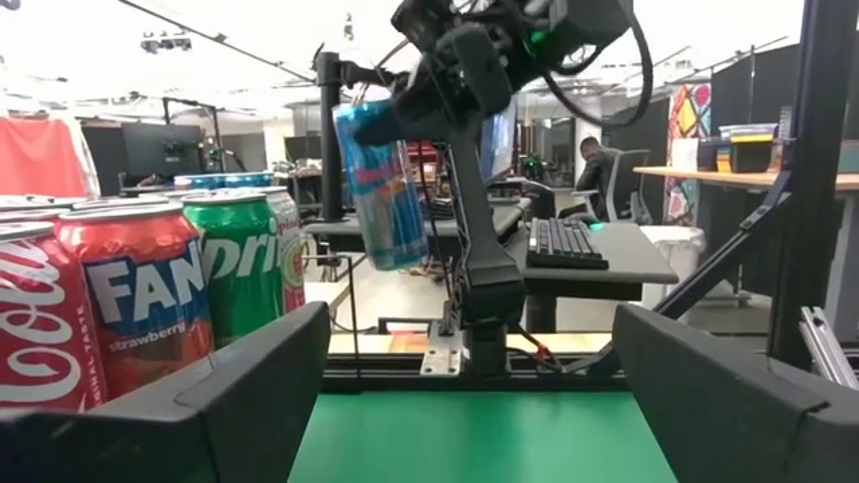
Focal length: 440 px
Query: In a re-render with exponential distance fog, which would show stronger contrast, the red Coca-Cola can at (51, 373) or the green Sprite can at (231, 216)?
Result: the red Coca-Cola can
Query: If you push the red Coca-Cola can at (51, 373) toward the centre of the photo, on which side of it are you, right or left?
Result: left
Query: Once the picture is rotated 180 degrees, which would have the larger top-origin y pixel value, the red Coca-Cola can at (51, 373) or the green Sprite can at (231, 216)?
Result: the green Sprite can
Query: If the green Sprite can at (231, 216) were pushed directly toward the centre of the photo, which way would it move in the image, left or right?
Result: right
